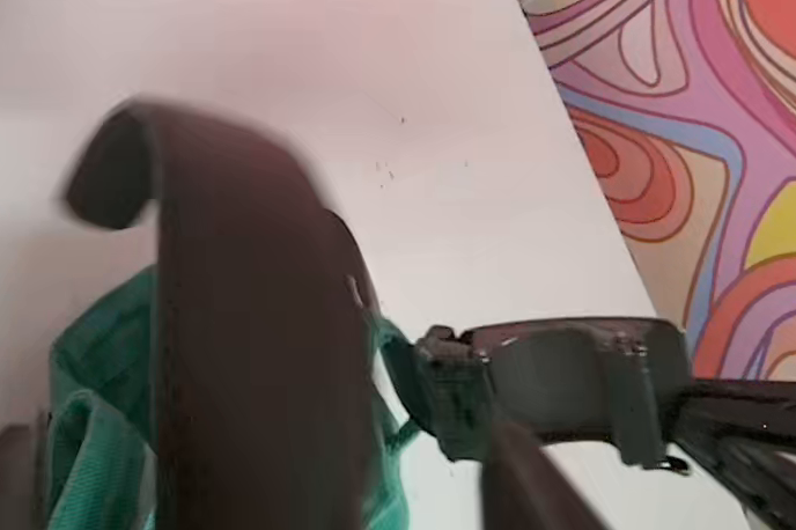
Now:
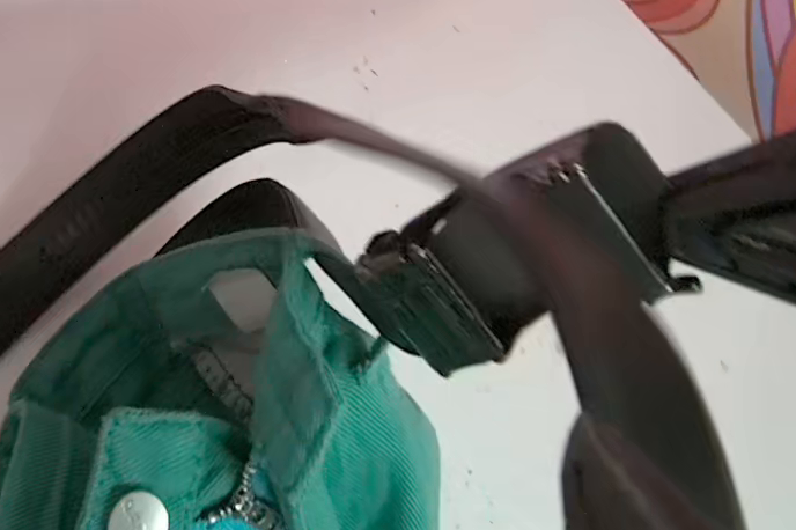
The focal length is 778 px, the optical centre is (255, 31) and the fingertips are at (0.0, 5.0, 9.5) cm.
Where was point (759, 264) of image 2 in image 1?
[739, 472]
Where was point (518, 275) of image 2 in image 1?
[548, 404]
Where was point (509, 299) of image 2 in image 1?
[533, 418]
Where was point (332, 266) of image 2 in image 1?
[393, 344]
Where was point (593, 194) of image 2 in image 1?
[643, 372]
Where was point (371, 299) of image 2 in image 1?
[419, 382]
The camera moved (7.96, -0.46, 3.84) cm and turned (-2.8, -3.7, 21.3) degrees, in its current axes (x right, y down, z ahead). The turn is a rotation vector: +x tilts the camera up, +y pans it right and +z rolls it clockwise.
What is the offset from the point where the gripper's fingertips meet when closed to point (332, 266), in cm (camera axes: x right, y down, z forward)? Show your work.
In image 1: (393, 344)
Lens distortion: small
Without the rotation = (393, 344) rotated by (2.8, 3.7, -21.3) degrees = (540, 226)
Parallax in x = 540 - 332 = 208 px
Pixels from centre = 540 - 255 = 285 px
Depth = (focal length * move right - pixels from centre * move ahead) / parallax = (778 * 7.96 - 285 * 3.84) / 208 = (6192.88 - 1094.4) / 208 = 5098.48 / 208 = 24.5 cm
Right of the camera ≈ 2.4 cm
Down from the camera ≈ 6.9 cm
Offset = (right, down, depth) - fingertips = (2.4, 6.9, 24.5) - (0.0, 5.0, 9.5) = (2.4, 1.9, 15.0) cm
Between the fingers? no
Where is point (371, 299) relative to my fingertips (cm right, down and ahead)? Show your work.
In image 1: (419, 382)
Lens distortion: small
Without the rotation = (419, 382) rotated by (2.8, 3.7, -21.3) degrees = (578, 253)
Parallax in x = 578 - 371 = 207 px
Pixels from centre = 578 - 255 = 323 px
Depth = (focal length * move right - pixels from centre * move ahead) / parallax = (778 * 7.96 - 323 * 3.84) / 207 = (6192.88 - 1240.32) / 207 = 4952.56 / 207 = 23.9 cm
Right of the camera ≈ 3.6 cm
Down from the camera ≈ 7.7 cm
Offset = (right, down, depth) - fingertips = (3.6, 7.7, 23.9) - (0.0, 5.0, 9.5) = (3.6, 2.7, 14.4) cm
Between the fingers? no
